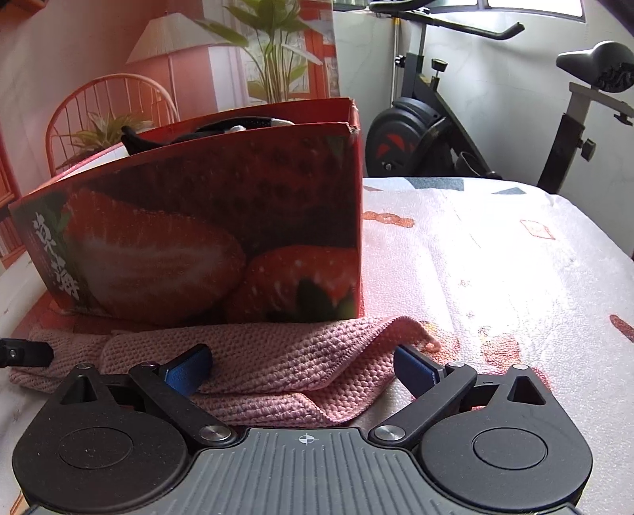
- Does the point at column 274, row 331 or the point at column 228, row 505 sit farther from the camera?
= point at column 274, row 331
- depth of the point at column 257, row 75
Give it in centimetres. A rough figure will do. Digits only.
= 70
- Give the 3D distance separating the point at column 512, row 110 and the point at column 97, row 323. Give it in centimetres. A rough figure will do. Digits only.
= 123
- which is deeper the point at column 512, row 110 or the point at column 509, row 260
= point at column 512, row 110
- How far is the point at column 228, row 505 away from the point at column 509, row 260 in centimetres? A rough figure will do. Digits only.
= 29
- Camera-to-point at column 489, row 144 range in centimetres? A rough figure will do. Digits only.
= 90
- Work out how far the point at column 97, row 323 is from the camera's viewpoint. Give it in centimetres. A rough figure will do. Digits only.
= 22
